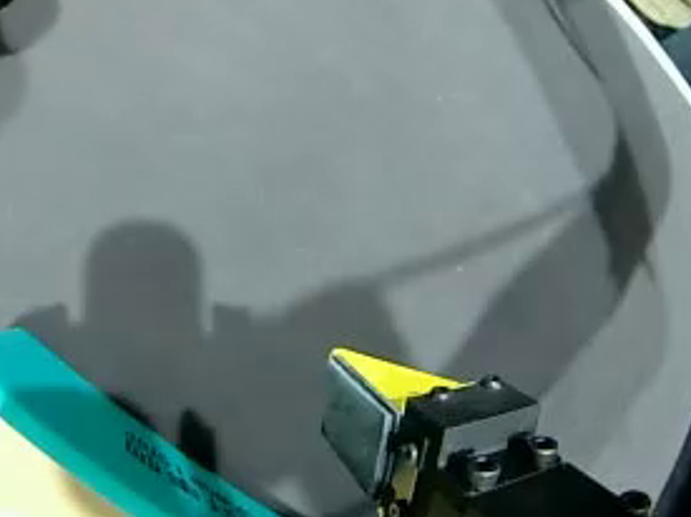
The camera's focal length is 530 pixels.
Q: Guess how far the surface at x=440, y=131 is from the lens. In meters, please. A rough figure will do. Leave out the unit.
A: 0.40
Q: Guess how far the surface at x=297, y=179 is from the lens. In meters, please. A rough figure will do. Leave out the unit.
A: 0.34
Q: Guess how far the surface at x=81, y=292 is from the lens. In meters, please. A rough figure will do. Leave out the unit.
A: 0.28
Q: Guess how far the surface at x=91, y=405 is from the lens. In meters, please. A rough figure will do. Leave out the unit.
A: 0.23
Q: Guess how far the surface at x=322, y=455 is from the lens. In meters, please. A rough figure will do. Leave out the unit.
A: 0.34
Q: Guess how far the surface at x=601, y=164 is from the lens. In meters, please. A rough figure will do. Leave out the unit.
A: 0.48
